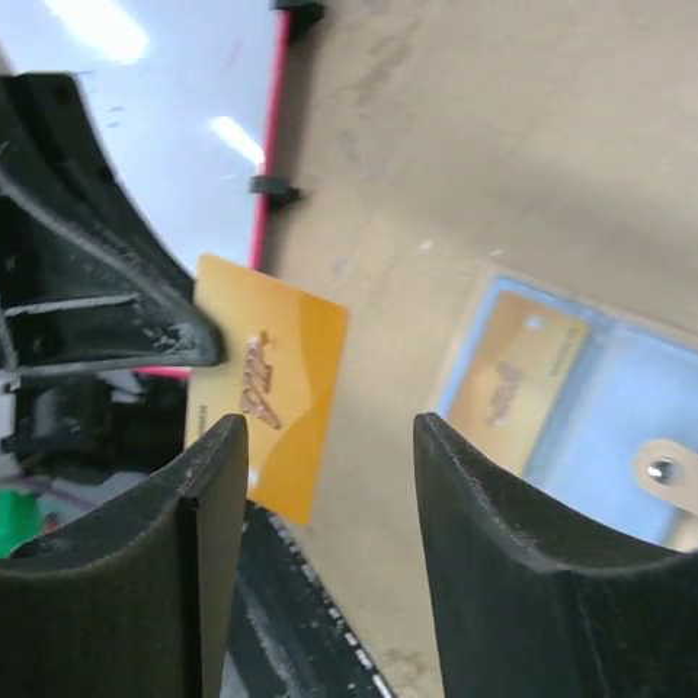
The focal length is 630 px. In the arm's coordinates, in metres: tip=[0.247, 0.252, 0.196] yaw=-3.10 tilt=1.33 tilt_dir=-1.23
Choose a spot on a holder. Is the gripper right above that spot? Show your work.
Holder: at (639, 415)
Where the gripper would land: (634, 473)
Error right in the image ~ -0.007 m
Error up in the image ~ 0.027 m
Image right, in the arm's axes = (cos(yaw), sin(yaw)) = (cos(-3.10), sin(-3.10)) = (-0.999, -0.042)
Image up, in the arm's axes = (-sin(yaw), cos(yaw)) = (0.042, -0.999)
Move = error right * image right + error up * image up = -0.007 * (-0.999, -0.042) + 0.027 * (0.042, -0.999) = (0.008, -0.027) m
Target = tip + move = (0.247, 0.252) + (0.008, -0.027) = (0.255, 0.225) m
Length of the move = sqrt(0.008**2 + (-0.027)**2) = 0.028 m
Lined up (within 0.02 m)? 0.028 >= 0.02, so no
